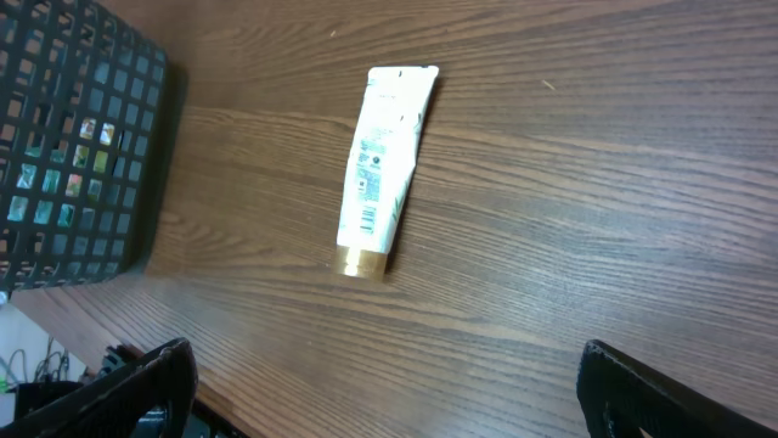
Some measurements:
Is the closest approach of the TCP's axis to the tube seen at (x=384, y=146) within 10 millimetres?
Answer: no
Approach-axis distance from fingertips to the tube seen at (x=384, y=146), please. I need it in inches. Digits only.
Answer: 11.6
